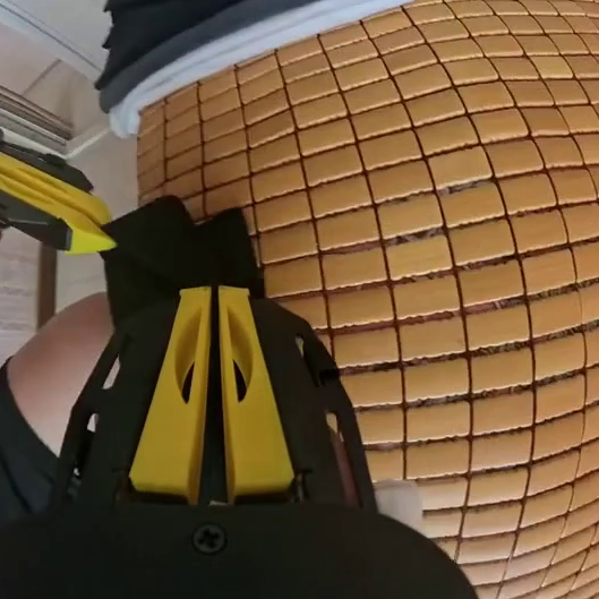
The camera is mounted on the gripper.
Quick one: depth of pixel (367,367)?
about 229 mm
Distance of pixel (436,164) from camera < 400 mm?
yes
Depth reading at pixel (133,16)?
about 280 mm
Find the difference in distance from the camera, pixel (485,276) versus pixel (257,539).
about 169 mm
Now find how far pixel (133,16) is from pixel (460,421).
about 566 mm
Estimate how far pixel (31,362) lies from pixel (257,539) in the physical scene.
about 322 mm
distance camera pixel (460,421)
about 208 mm
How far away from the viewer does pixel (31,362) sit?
about 236 mm
